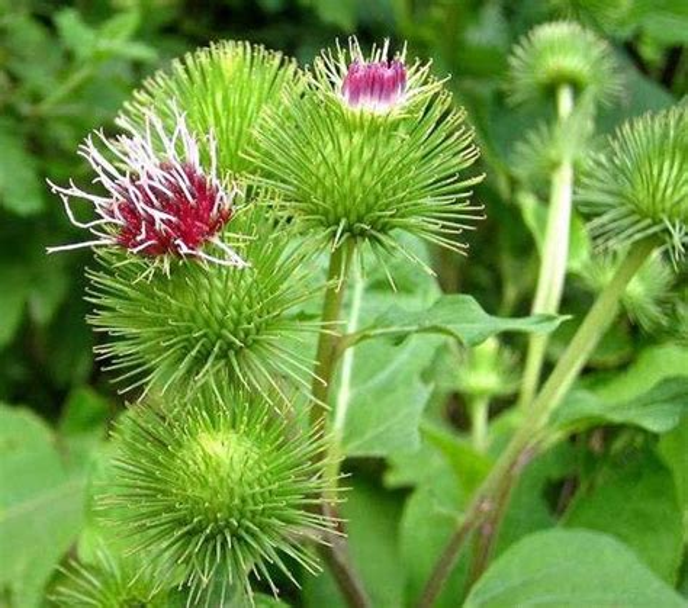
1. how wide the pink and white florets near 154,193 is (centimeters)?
Approximately 3 cm.
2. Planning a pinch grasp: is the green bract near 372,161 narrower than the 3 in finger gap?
Yes.
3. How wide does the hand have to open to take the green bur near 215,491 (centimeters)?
Approximately 3 cm.
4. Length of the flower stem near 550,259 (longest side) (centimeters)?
Approximately 6 cm.
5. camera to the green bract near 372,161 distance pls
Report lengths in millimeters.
Approximately 309 mm.
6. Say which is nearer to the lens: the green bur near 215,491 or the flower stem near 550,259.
The green bur.
